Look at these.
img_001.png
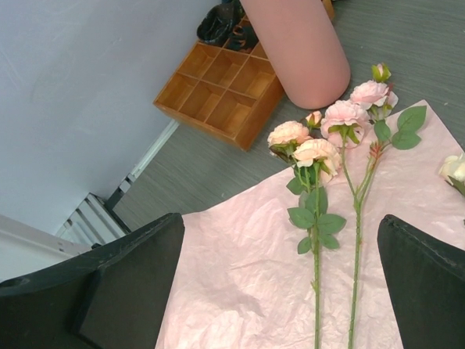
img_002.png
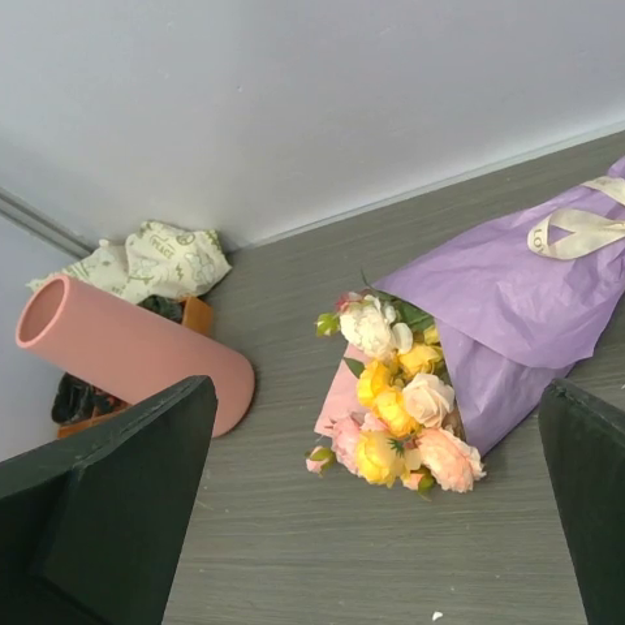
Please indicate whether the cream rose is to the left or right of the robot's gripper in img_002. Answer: right
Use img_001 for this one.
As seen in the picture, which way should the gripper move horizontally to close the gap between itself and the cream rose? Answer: right
